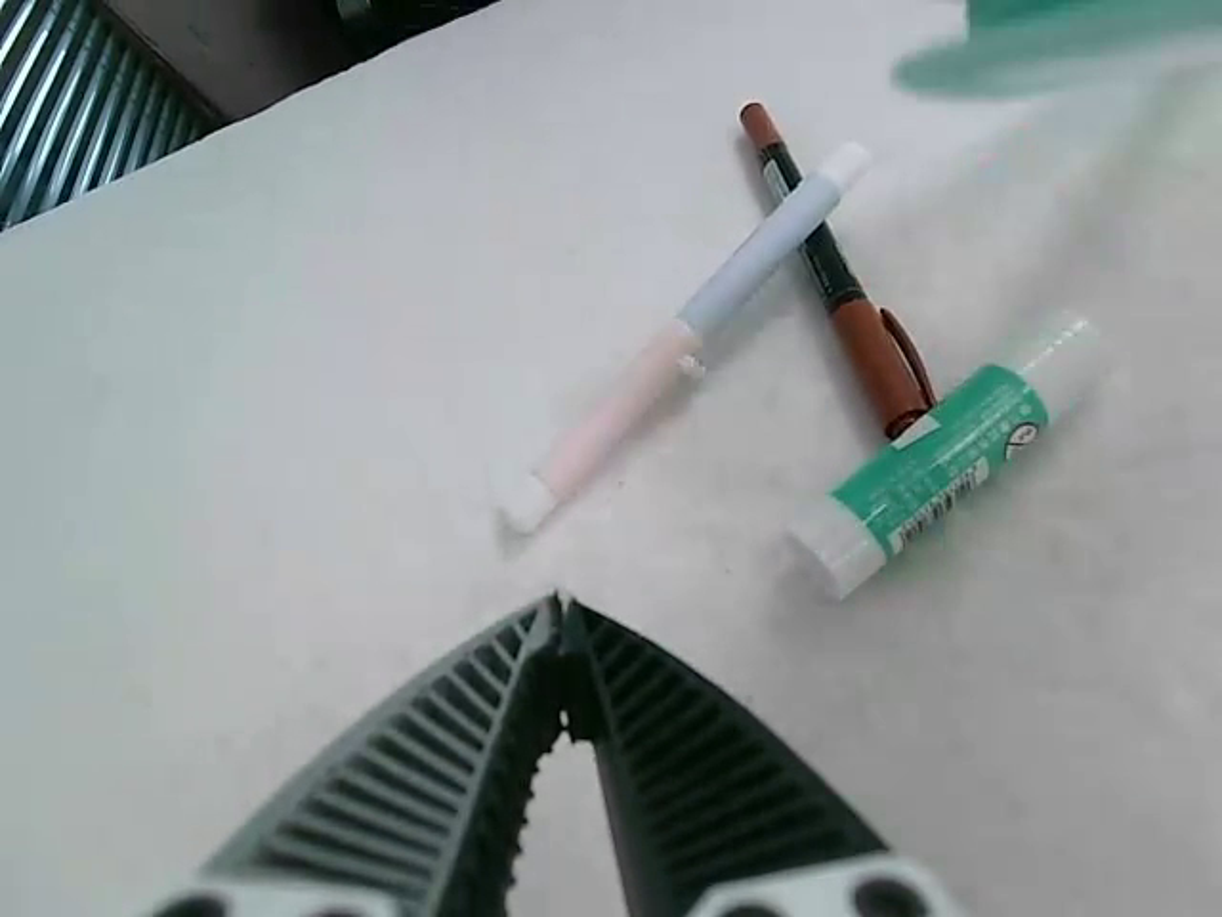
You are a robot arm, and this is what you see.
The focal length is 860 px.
**Question:** I'm about to grab the green glue stick at (1016, 396). How wide is it? Use cm.
**Answer:** 1.8

**Question:** Distance, the green glue stick at (1016, 396) to the brown pen at (884, 358)? Use cm.
**Answer:** 3.1

**Question:** Give the depth of the brown pen at (884, 358) relative to the camera. Use cm.
**Answer:** 20.3

